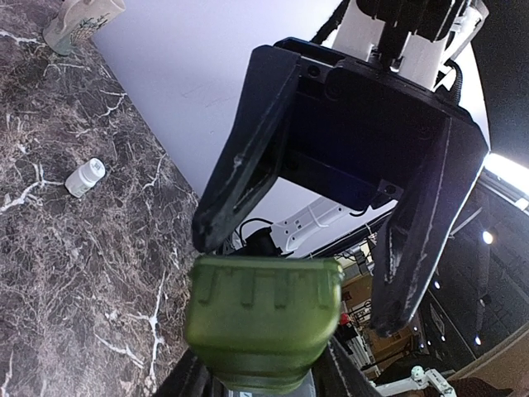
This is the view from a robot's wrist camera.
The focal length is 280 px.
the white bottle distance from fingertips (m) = 0.292
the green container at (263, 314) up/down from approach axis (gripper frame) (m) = up 0.038
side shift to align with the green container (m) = left 0.001
